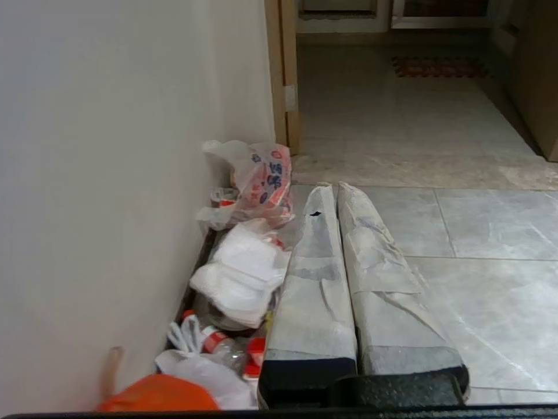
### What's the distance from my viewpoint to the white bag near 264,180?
about 118.3 cm

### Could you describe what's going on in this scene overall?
The view looks across a grey tiled floor towards a doorway, with a dimmer area and a patterned mat beyond it. Plastic bags, a clear bottle and other odds and ends are piled along a plain white wall on the left. Two long pieces wrapped in pale tape reach into the view from the bottom.

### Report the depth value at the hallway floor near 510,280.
about 104.1 cm

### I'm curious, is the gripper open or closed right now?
Closed, or very nearly so.

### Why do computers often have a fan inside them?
The fan moves air over the hot parts so they don't overheat.

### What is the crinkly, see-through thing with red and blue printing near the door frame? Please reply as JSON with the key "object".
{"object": "plastic bag"}

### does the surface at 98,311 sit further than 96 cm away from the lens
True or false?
false

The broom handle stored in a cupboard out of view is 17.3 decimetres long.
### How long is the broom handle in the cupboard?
The broom handle is 17.3 decimetres long.

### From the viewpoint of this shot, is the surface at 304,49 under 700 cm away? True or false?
true

